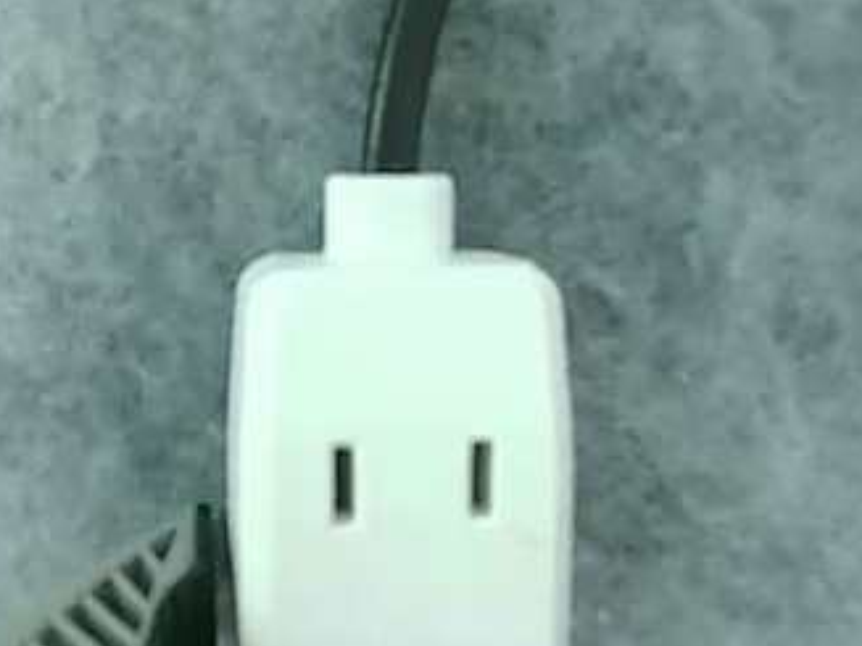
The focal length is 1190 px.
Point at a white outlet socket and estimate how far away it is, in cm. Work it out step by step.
Pixel: (402, 518)
Edge pixels: (228, 495), (573, 495)
Size in pixels = 573 - 228 = 345 px
Physical size ≈ 2.9 cm
Distance = focal length × physical size / size in pixels = 1190 × 2.9 / 345 = 10.0 cm
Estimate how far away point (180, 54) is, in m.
0.108
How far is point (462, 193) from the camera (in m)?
0.113
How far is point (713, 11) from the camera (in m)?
0.110
